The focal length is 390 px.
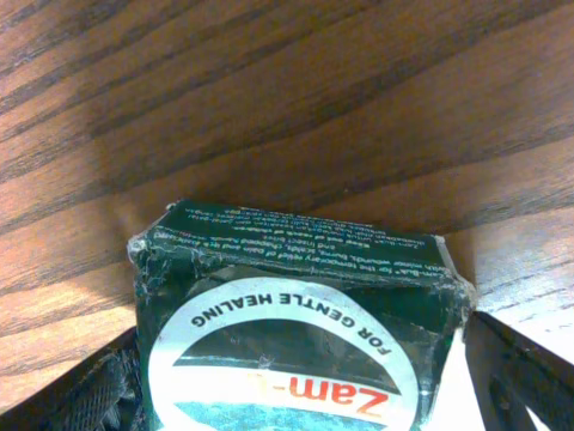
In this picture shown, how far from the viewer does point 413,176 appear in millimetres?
86

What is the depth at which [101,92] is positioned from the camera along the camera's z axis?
0.089 metres

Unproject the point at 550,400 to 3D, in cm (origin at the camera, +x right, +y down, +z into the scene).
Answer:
(4.1, 2.9, 5.9)

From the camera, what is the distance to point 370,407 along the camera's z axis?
77mm

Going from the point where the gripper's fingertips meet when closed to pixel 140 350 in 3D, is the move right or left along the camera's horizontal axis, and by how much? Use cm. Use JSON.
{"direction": "left", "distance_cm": 3.3}

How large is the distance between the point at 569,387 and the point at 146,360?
0.076 m

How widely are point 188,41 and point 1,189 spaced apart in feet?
0.207

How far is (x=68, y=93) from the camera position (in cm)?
9.0

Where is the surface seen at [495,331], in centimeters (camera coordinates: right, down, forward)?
(4.3, 2.4, 7.7)

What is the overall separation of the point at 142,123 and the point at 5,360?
0.296ft

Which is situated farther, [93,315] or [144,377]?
[93,315]

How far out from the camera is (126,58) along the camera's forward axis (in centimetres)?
8.6

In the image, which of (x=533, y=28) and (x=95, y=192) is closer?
(x=533, y=28)

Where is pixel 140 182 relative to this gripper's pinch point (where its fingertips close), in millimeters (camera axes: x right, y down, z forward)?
(-39, -42, 1)

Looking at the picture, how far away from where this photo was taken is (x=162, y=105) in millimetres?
88

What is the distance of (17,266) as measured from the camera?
0.109 meters

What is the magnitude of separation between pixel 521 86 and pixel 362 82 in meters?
0.032

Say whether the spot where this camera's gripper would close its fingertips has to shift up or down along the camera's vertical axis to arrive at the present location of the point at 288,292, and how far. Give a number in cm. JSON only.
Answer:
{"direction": "up", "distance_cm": 2.0}

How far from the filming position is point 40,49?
0.088m

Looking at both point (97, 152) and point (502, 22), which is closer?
point (502, 22)

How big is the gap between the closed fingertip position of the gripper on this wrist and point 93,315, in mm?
60

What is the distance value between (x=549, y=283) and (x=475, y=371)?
0.098 feet

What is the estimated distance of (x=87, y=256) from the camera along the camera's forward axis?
0.344 ft

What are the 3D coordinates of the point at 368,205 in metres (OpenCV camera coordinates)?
(0.019, -0.002, 0.090)

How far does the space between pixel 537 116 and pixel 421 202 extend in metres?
0.029
